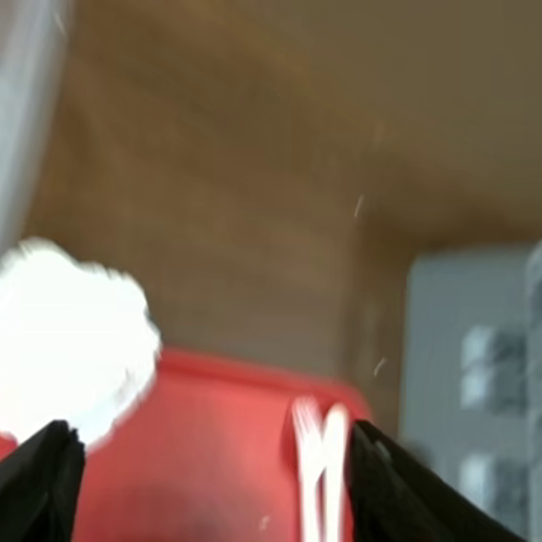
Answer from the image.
Along the tool's pointing axis, how far past the tip is the red tray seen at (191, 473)? Answer in a sentence.
Moving straight along its axis, the tool tip reaches the level of the red tray after 133 mm.
What horizontal-and-vertical displacement aligns the gripper with the red tray? Answer in a sentence.
The lateral and vertical move bringing the gripper in line with the red tray is 13 mm to the left and 159 mm down.
